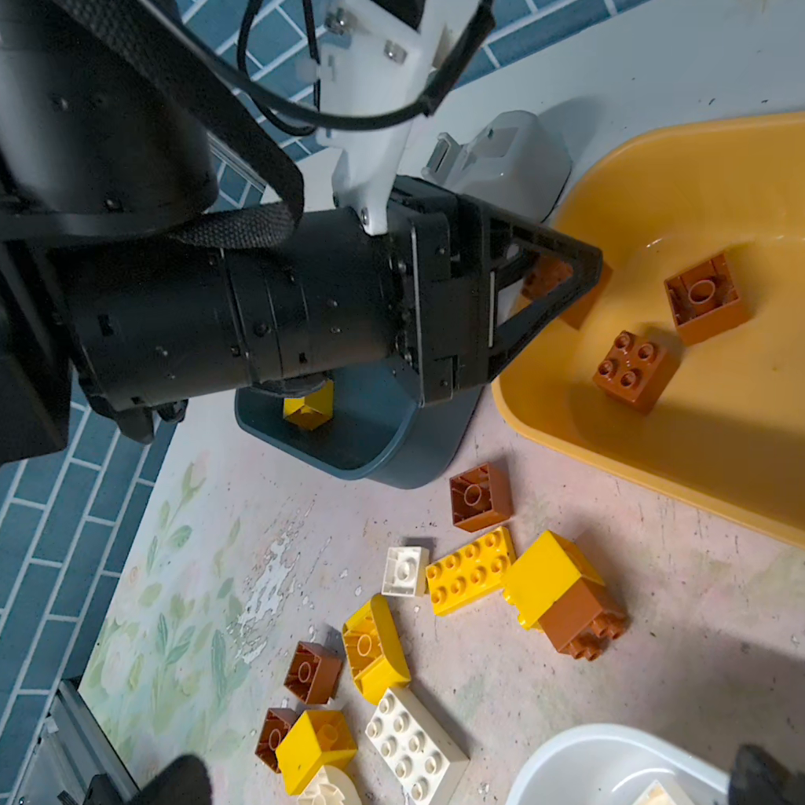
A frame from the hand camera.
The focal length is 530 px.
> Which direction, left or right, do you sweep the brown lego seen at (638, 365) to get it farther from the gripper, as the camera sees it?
right
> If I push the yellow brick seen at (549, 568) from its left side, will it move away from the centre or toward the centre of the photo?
away from the centre
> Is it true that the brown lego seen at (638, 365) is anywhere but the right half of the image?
no
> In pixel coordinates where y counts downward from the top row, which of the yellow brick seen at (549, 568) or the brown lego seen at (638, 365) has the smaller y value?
the brown lego
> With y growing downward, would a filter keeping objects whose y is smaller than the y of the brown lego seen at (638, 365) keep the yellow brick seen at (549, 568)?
no
